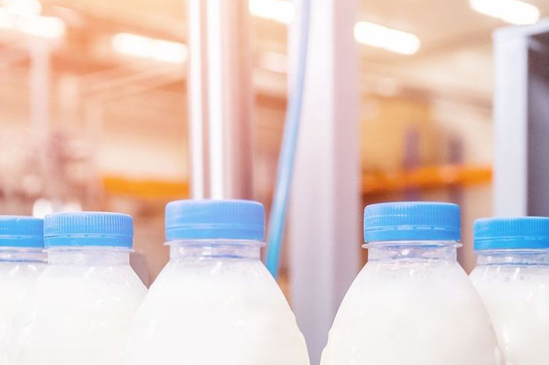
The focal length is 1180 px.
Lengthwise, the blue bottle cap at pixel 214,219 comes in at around 4.0 cm.
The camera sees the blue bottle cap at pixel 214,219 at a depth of 48.0 cm.
